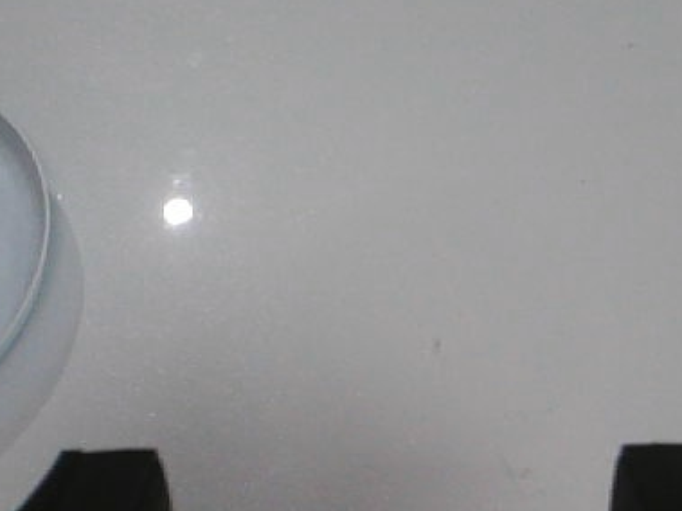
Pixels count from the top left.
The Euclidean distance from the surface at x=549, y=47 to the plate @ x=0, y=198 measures 273 mm.
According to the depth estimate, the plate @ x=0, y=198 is 415 mm from the camera.
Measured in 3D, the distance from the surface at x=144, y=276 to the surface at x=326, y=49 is 148 mm.
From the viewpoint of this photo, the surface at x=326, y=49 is 448 mm away.
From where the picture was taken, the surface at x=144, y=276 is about 394 mm away.
